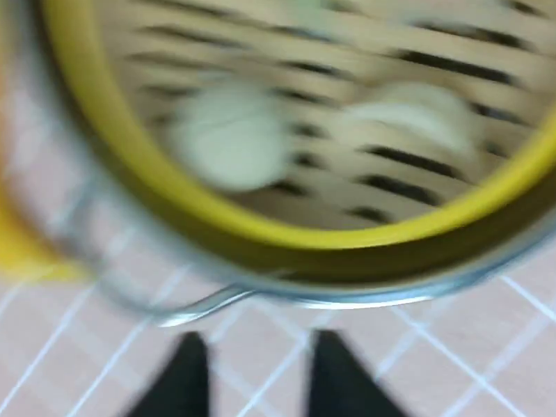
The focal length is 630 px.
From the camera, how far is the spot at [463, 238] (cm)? 23.8 centimeters
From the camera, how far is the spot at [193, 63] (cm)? 27.7 centimeters
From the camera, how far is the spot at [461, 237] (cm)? 23.9 centimeters
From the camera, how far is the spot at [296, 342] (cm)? 33.4 centimeters
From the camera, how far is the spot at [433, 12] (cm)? 24.7 centimeters
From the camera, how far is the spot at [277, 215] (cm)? 26.8 centimeters
